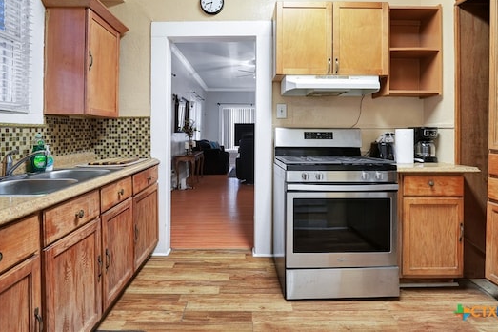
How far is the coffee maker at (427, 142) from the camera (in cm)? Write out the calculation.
Opposite edges: (426, 126), (426, 162)
True size ~ 28.4 cm
Apparent size = 162 - 126 = 36 px
Focal length ~ 290 px
Depth = focal length * true size / apparent size = 290 * 28.4 / 36 = 228.8 cm
